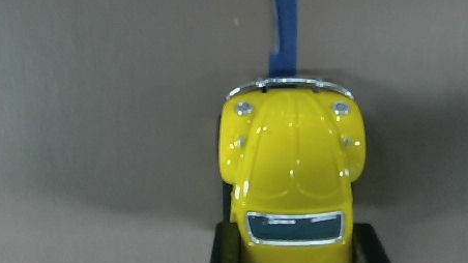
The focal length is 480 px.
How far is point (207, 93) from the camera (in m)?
0.162
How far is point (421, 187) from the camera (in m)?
0.172
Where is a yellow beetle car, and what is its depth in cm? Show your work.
Pixel: (291, 130)
Opposite edges: (230, 202), (351, 202)
Apparent size = 351 - 230 = 121 px
Actual size ~ 3.6 cm
Depth = focal length * actual size / apparent size = 480 * 3.6 / 121 = 14.3 cm
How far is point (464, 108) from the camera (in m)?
0.168
